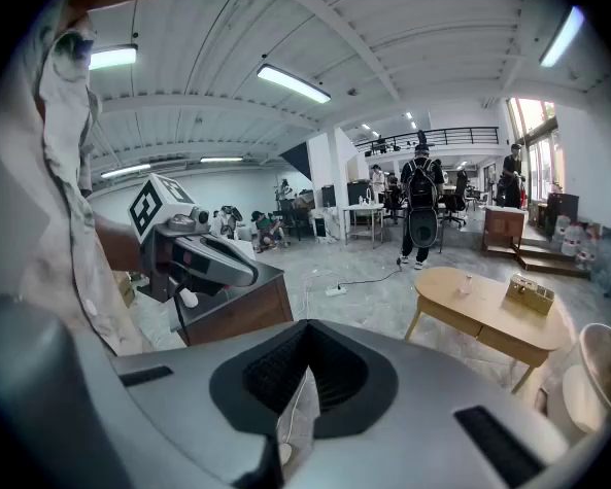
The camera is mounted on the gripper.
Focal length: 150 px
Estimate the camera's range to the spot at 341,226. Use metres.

3.685 m

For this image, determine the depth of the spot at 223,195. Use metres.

4.829 m

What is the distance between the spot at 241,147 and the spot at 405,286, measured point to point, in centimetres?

502.1 cm

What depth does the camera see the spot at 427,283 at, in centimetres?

89.6 cm

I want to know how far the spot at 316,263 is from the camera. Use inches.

108.8 in

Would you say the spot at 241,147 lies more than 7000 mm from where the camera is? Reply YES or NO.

NO

